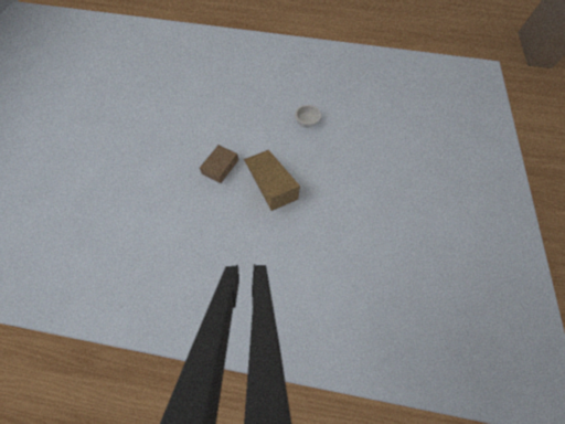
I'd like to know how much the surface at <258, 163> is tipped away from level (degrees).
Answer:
21
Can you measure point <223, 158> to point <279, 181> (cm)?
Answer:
11
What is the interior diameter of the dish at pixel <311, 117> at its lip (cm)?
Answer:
4
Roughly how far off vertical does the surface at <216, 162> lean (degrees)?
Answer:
90
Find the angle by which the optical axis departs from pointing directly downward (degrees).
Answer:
26
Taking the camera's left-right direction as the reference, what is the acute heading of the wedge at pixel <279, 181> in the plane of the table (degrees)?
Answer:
64
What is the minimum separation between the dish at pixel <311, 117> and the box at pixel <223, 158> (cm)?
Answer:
14
